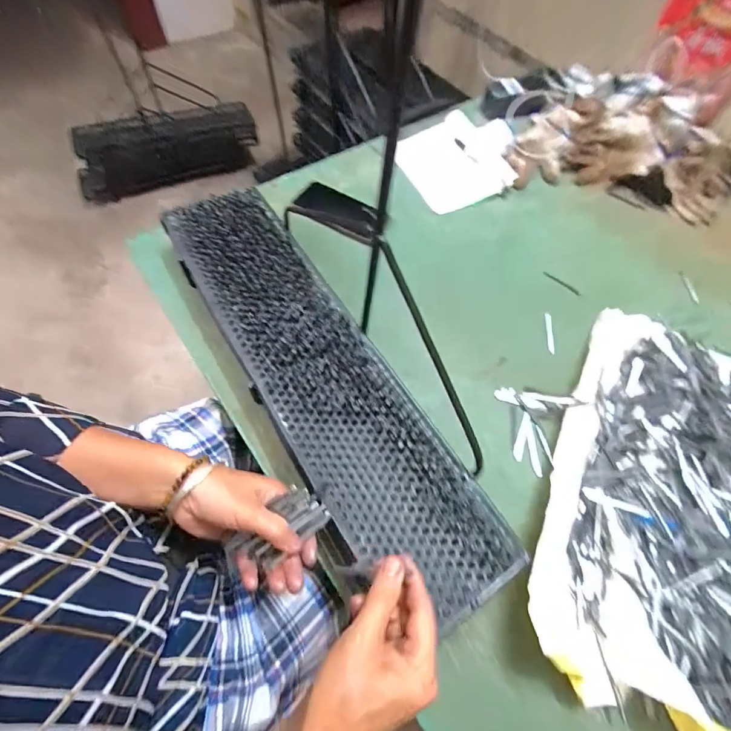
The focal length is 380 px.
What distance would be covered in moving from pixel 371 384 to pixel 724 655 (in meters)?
0.430

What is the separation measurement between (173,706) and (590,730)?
1.229 feet

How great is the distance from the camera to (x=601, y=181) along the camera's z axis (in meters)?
0.755

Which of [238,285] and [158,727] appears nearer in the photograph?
[158,727]

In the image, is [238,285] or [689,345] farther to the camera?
[689,345]

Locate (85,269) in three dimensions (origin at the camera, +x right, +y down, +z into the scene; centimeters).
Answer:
(-101.3, -34.7, 136.5)

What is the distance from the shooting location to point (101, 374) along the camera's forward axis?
1157mm

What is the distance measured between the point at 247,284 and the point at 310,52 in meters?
1.230

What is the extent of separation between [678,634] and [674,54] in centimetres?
110.4

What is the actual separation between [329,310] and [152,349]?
3.132ft

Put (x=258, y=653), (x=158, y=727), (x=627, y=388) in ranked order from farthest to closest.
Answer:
(x=627, y=388)
(x=258, y=653)
(x=158, y=727)

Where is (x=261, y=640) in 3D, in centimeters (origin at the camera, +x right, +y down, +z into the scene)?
(-10.7, 28.4, 38.9)

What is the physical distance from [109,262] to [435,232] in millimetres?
1238

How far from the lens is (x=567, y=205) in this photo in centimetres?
69.3

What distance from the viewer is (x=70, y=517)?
0.258m

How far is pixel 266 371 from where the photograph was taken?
0.436 meters

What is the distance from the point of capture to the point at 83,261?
4.524ft

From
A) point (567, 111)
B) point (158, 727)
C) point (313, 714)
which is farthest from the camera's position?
point (567, 111)

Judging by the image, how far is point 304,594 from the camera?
1.407ft

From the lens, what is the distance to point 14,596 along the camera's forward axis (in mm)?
210

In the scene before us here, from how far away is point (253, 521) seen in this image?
0.322m

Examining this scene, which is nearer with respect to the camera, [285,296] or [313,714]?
[313,714]

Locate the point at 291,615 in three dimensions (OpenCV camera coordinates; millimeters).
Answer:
(-81, 272, 412)
